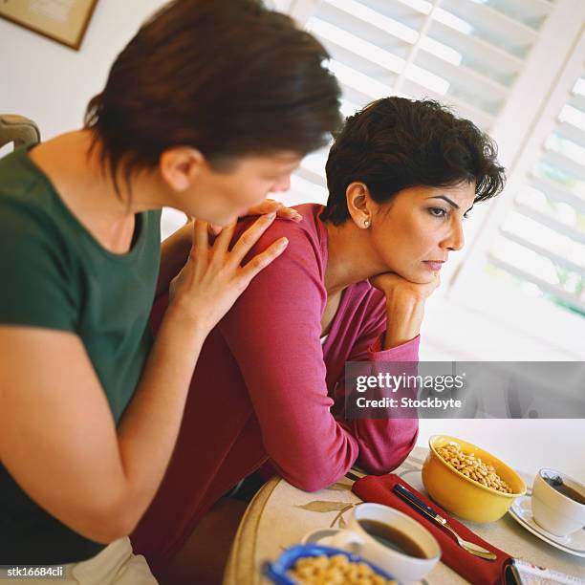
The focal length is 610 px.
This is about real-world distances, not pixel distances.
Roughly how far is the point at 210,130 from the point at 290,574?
443mm

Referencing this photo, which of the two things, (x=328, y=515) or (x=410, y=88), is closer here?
(x=328, y=515)

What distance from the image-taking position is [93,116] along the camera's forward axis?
0.72 m

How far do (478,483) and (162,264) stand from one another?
668 millimetres

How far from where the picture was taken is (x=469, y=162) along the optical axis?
1195mm

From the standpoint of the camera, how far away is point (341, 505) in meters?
0.93

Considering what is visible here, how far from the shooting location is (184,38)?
62cm

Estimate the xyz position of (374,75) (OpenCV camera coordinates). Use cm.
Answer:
(28, -73, 207)

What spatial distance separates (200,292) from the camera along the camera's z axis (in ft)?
2.97

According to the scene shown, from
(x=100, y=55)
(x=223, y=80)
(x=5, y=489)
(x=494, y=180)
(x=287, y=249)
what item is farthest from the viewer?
(x=100, y=55)

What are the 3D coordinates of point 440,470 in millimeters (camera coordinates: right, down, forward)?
(250, 302, 1035)

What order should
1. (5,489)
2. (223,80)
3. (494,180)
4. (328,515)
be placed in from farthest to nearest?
(494,180) > (328,515) > (5,489) > (223,80)

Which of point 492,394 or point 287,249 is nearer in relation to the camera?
point 287,249

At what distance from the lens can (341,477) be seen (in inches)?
39.9

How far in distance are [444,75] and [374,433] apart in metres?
1.43

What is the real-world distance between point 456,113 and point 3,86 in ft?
4.96

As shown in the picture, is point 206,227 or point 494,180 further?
point 494,180

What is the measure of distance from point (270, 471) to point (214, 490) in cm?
15

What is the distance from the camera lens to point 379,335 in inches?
49.0

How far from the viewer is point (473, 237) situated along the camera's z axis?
2.15m

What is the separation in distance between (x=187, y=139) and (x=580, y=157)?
6.00 feet

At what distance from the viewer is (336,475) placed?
983 mm

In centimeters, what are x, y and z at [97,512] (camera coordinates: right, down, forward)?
(-21, 23, 65)
